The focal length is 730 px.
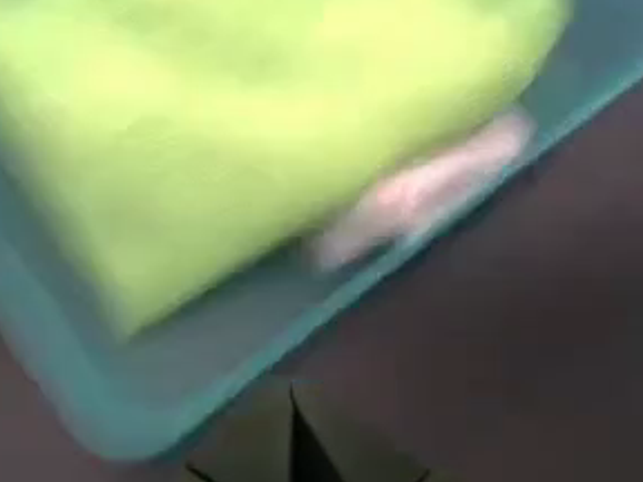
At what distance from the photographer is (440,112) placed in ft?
0.84

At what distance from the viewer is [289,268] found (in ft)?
0.88

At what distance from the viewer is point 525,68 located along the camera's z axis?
27.2cm

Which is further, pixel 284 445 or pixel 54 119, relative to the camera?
pixel 54 119

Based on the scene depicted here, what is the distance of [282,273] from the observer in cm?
26.8

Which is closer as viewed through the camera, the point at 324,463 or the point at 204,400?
the point at 324,463

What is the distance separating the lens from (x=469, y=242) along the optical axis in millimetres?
297

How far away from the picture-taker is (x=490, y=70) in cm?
26.5

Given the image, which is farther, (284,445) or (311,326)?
(311,326)

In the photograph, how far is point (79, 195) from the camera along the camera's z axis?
0.23 meters

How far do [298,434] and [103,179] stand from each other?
0.17 m

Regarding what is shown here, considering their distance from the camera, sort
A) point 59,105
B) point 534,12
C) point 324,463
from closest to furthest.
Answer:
point 324,463
point 59,105
point 534,12

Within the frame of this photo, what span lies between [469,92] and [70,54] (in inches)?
5.32

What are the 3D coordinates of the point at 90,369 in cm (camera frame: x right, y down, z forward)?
(-8.4, 4.6, 25.2)

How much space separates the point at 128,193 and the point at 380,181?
0.273 feet

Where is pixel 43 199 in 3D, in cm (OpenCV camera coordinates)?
(-9.9, -1.5, 24.9)

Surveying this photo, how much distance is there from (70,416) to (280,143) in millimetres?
121

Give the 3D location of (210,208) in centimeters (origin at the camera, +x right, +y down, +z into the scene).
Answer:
(-3.7, -1.1, 23.7)

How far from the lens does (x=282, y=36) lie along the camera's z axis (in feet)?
0.83

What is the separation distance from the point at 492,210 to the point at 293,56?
10.6 cm

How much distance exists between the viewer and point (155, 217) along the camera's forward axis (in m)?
0.23

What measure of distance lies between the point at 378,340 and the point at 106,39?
145 millimetres

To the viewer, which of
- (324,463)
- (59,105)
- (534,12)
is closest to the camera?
(324,463)
